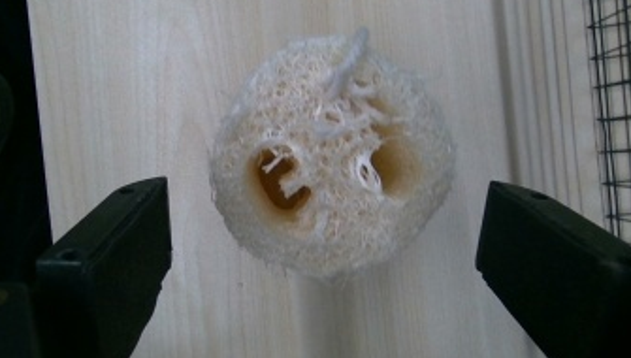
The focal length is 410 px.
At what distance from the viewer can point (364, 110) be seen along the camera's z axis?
101mm

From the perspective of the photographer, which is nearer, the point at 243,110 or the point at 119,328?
the point at 119,328

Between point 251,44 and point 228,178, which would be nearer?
point 228,178

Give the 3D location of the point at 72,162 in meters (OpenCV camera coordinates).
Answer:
(-0.111, -0.007, 0.178)

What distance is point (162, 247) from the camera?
0.092m

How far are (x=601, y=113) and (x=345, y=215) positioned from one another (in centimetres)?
14.2

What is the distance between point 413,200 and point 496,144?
96mm

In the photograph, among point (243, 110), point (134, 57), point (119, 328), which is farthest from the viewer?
point (134, 57)

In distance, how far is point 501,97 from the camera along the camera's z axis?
18.2 cm

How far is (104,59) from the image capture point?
0.580 ft

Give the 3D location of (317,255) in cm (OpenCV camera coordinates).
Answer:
(0.0, 2.0, 10.7)

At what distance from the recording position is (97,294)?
6.3 cm

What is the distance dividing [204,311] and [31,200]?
174mm

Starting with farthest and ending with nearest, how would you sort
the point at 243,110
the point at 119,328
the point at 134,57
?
the point at 134,57, the point at 243,110, the point at 119,328

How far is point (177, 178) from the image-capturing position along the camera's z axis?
0.180 m

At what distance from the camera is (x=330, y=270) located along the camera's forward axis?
0.356 ft

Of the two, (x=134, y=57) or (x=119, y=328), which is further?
(x=134, y=57)

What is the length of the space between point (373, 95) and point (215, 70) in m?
0.102

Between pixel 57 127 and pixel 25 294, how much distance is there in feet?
0.476

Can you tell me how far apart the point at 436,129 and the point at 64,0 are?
0.175 metres

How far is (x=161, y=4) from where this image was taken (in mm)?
177

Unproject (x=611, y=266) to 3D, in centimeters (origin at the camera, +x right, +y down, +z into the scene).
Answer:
(4.6, 1.4, 6.7)

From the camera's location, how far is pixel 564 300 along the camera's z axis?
7.6 cm
